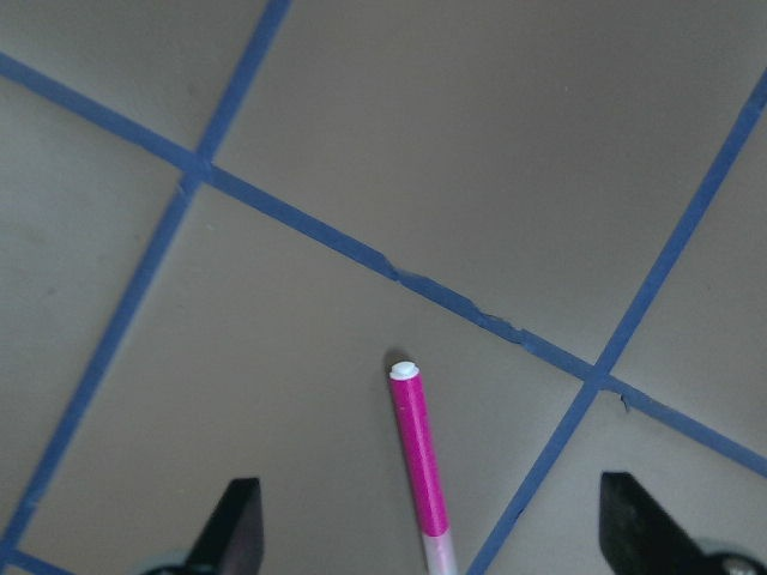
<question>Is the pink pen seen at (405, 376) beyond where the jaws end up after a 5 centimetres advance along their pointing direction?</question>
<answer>Yes.</answer>
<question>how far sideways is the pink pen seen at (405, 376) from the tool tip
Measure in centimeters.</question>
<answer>Relative to the jaws, the side-to-side position of the pink pen seen at (405, 376) is 0.2 centimetres left.</answer>
